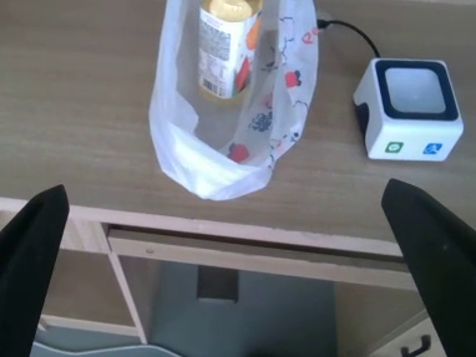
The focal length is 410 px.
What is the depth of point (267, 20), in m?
0.580
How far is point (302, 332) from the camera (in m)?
1.109
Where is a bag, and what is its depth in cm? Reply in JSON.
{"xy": [212, 164], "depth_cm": 39.4}
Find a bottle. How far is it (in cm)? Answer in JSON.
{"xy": [231, 6], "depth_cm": 43.9}
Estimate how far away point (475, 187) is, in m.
0.488
